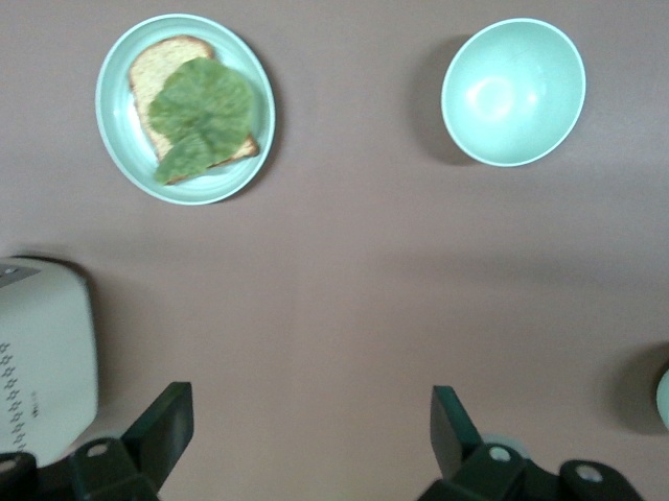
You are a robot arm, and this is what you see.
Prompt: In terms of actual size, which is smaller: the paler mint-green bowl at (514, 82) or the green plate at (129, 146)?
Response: The paler mint-green bowl

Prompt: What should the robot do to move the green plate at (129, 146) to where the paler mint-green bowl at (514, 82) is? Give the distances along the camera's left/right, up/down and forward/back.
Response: 42.4 centimetres right, 5.7 centimetres up and 3.7 centimetres back

